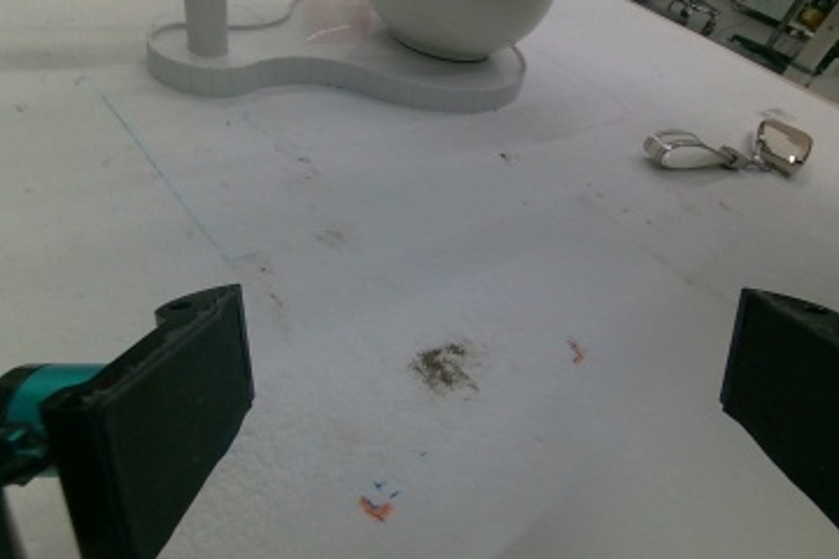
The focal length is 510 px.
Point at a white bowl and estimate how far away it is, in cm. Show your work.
Pixel: (457, 29)
Edge pixels: (388, 30), (532, 30)
Span in pixels = 532 − 388 = 144 px
True span ≈ 9.3 cm
Distance from the camera = focal length × true span ÷ span in pixels = 510 × 9.3 ÷ 144 = 32.9 cm
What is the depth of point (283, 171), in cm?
23.3
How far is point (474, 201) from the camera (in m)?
0.253
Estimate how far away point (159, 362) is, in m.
0.067
